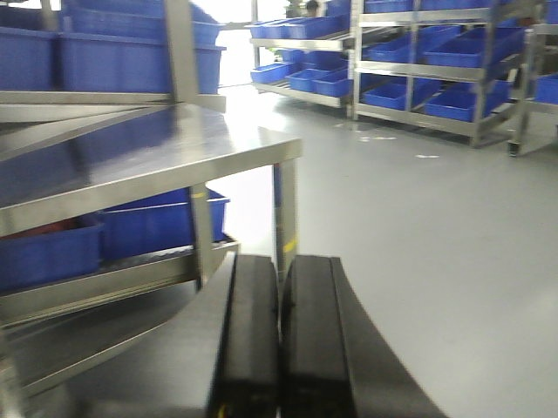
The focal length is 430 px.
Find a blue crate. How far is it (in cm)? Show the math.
Location: (26, 50)
Endpoints: (27, 30), (27, 90)
Span in the image = 90 - 30 = 60 px
Actual span ≈ 14.2 cm
Distance = focal length × actual span / span in the image = 430 × 14.2 / 60 = 101.8 cm
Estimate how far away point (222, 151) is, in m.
0.793
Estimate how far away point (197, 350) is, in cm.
7.7
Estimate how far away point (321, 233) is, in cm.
205.1
